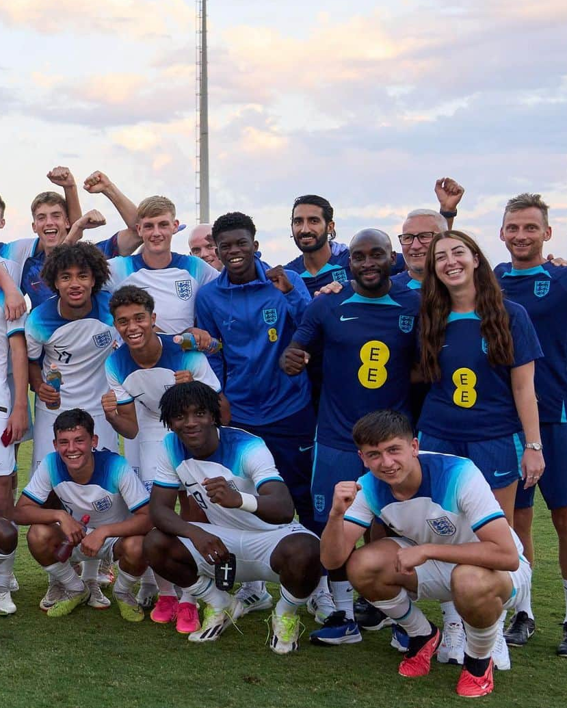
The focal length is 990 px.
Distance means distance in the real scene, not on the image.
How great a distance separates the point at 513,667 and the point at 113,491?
231 cm

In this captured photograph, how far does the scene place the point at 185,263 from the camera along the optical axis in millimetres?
6051

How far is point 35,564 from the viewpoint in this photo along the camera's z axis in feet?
22.3

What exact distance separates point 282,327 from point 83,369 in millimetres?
1229

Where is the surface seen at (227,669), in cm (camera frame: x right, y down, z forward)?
(-26, 146, 461)

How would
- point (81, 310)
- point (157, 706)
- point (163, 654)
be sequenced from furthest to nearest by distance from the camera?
point (81, 310)
point (163, 654)
point (157, 706)

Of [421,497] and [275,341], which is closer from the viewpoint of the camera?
[421,497]

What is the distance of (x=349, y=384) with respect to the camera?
16.7ft

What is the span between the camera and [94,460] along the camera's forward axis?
18.3 feet

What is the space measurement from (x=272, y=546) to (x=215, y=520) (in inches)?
15.9

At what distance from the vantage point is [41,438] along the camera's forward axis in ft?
19.4

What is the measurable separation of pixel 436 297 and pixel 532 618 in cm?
180

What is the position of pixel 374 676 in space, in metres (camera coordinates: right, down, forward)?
(0.42, 1.48, 4.55)

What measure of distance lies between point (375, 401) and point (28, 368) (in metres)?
2.17

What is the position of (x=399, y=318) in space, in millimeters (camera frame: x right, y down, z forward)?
(593, -182, 5043)

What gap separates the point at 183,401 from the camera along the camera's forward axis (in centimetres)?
504

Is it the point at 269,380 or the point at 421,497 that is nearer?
the point at 421,497

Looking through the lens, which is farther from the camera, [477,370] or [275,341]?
[275,341]

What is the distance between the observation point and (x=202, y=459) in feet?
16.9

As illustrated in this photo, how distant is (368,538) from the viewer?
5.32 metres

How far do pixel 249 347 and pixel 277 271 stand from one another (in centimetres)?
47

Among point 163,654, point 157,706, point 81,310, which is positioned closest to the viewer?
point 157,706

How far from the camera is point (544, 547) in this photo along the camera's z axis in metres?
7.56
